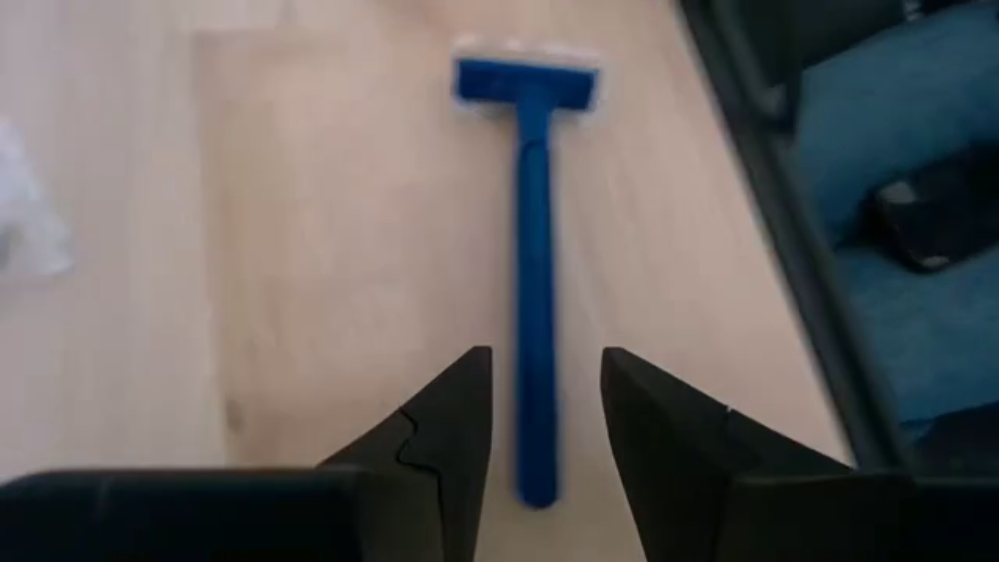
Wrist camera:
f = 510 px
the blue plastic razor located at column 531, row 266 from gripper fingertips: 3 cm
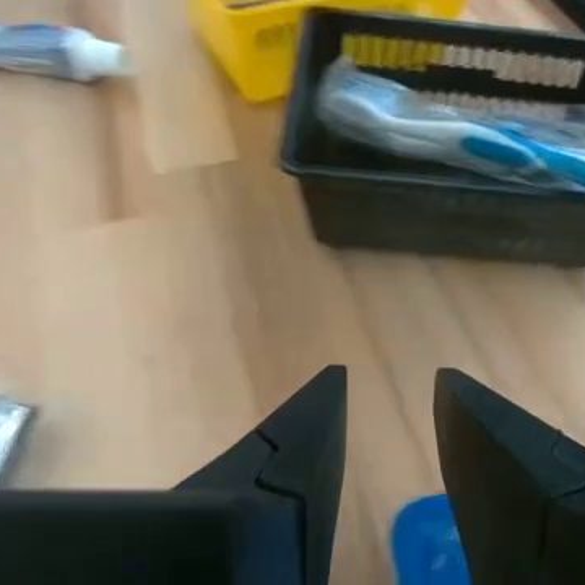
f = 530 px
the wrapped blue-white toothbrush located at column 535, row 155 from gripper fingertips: 12 cm
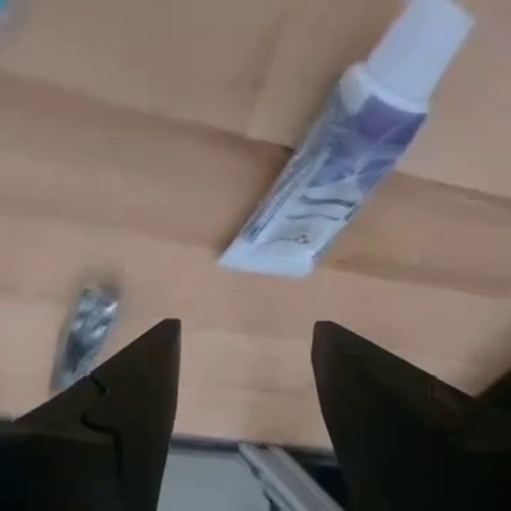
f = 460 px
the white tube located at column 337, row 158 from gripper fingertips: 6 cm
